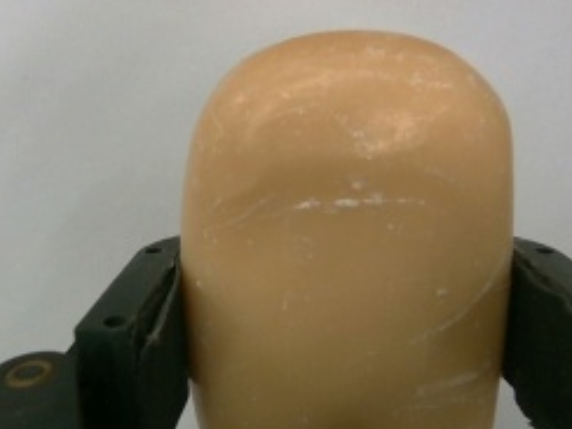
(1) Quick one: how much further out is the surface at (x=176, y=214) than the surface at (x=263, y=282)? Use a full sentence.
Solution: From the camera, the surface at (x=176, y=214) is more distant than the surface at (x=263, y=282) by 88 millimeters.
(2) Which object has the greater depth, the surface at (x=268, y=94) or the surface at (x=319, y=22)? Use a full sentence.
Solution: Given the surface at (x=268, y=94) and the surface at (x=319, y=22), the farther one from the lens is the surface at (x=319, y=22).
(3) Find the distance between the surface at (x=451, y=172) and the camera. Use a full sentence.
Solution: The scene depth at the surface at (x=451, y=172) is 76 millimeters.
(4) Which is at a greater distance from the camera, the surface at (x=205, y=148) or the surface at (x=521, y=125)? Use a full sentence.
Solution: Seen from the camera, of the surface at (x=205, y=148) and the surface at (x=521, y=125) the further one is the surface at (x=521, y=125).
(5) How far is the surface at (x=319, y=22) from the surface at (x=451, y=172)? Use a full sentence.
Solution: The actual distance between the surface at (x=319, y=22) and the surface at (x=451, y=172) is close to 115 millimeters.
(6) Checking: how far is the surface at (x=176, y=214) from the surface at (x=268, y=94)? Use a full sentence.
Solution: The surface at (x=176, y=214) and the surface at (x=268, y=94) are 96 millimeters apart.
